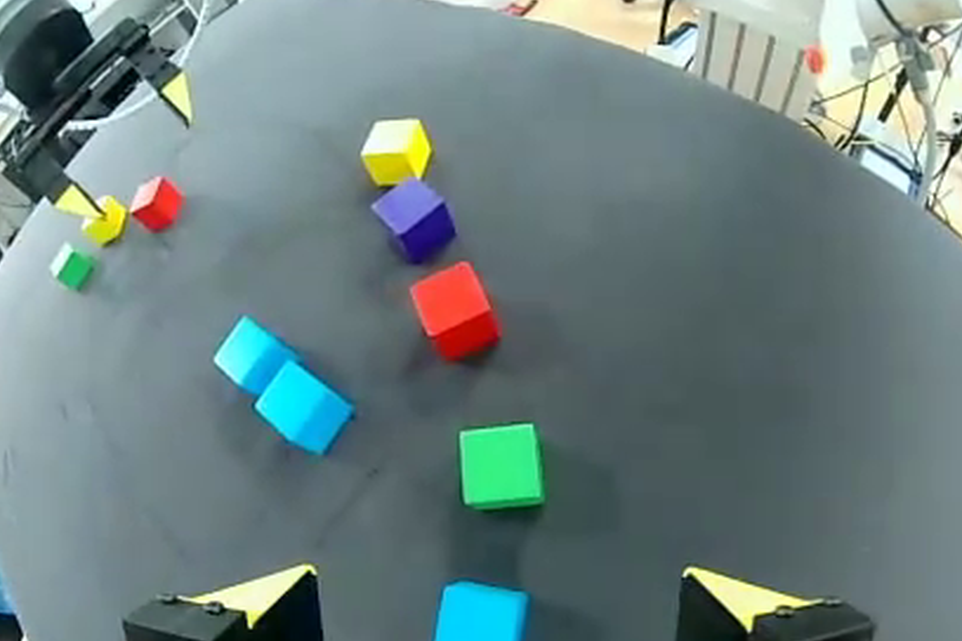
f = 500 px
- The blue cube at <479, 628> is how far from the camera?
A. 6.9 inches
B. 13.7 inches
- A.
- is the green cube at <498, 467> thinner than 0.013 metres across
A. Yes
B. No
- B.
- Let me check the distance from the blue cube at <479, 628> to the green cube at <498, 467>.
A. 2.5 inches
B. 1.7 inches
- A.
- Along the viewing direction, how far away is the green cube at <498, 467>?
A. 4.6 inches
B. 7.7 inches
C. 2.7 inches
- B.
